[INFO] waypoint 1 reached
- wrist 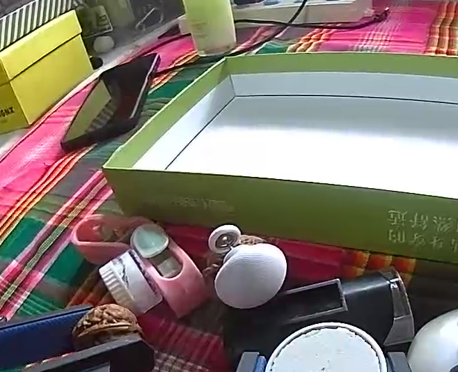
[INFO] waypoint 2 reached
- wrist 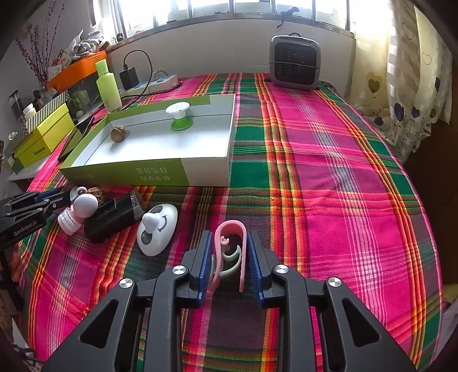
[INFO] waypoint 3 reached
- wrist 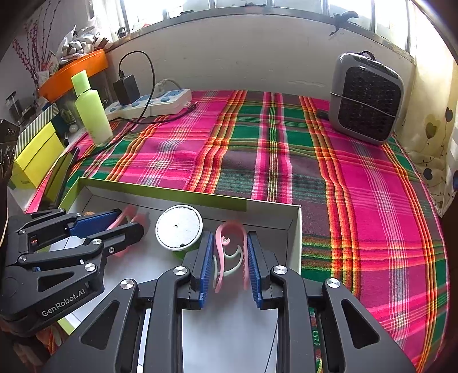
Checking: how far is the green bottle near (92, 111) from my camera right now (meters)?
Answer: 0.215 m
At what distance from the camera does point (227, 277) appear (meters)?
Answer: 0.118 m
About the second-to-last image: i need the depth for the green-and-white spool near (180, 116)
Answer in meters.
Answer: 0.222 m
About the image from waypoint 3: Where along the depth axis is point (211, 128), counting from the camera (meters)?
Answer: 0.248 m
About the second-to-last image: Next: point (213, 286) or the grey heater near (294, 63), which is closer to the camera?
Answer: point (213, 286)
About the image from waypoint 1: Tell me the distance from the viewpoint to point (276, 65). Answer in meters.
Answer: 0.307 m
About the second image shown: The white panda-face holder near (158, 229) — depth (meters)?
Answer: 0.116 m
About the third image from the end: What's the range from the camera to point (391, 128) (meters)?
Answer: 0.248 m
